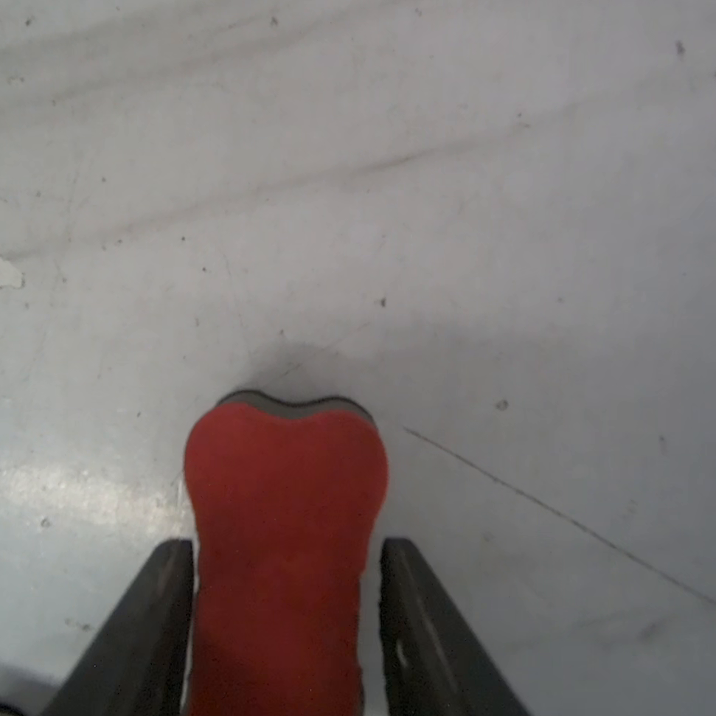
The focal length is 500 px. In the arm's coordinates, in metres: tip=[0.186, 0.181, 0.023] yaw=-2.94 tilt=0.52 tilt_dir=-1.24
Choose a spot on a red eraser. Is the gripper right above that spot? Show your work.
Red eraser: pixel (285, 492)
Where the gripper would land: (288, 567)
Gap right in the picture: about 0.000 m
Gap up in the picture: about 0.017 m
Picture right, in the arm's axes = (cos(yaw), sin(yaw)) = (cos(-2.94), sin(-2.94)) = (-0.980, -0.200)
Picture up, in the arm's axes = (-sin(yaw), cos(yaw)) = (0.200, -0.980)
Move = gap right * picture right + gap up * picture up = 0.000 * (-0.980, -0.200) + 0.017 * (0.200, -0.980) = (0.003, -0.017) m
New position = tip + move = (0.186, 0.181) + (0.003, -0.017) = (0.189, 0.164) m
Length of the move = sqrt(0.003^2 + (-0.017)^2) = 0.017 m
Lined up (within 0.02 m)? 0.017 < 0.02, so yes
